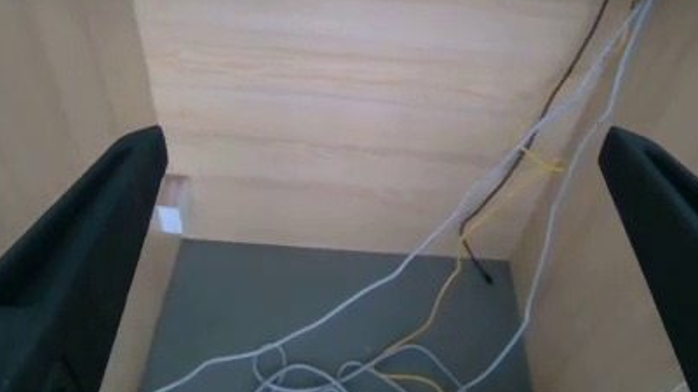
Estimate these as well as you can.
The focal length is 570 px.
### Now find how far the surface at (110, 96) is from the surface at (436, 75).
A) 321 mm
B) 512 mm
B

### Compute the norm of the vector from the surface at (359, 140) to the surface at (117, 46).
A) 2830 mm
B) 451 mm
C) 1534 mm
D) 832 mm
B

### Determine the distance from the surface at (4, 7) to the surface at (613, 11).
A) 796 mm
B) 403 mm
A

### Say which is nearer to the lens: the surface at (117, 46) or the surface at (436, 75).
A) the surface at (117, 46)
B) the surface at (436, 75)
A

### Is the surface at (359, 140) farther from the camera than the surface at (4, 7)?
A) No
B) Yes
B

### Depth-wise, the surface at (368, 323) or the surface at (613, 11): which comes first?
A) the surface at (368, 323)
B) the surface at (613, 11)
B

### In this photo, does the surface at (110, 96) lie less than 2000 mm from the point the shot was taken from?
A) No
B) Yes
B

